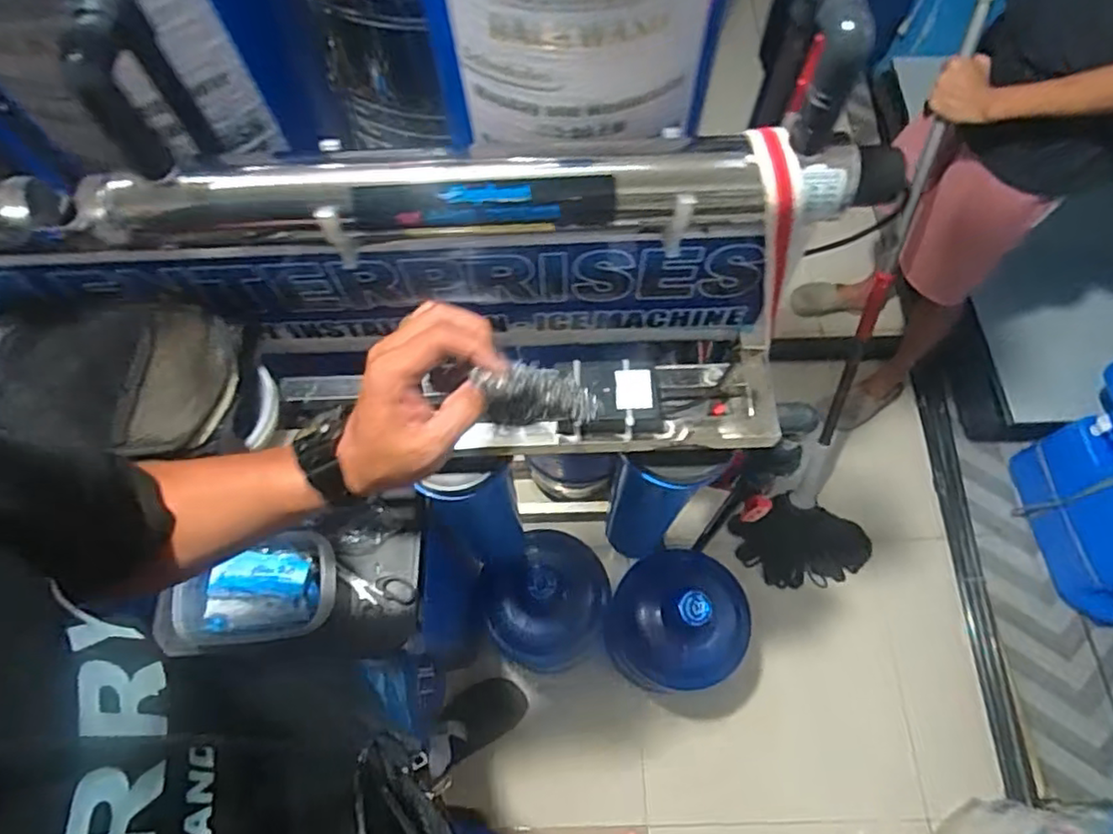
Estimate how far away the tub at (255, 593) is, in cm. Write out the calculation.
Opposite edges: (160, 649), (336, 561)
True span ≈ 23.3 cm
Span in the image = √((336 − 160)² + (649 − 561)²) = 197 px
Focal length ≈ 650 px
Distance from the camera = focal length × true span / span in the image = 650 × 23.3 / 197 = 76.9 cm
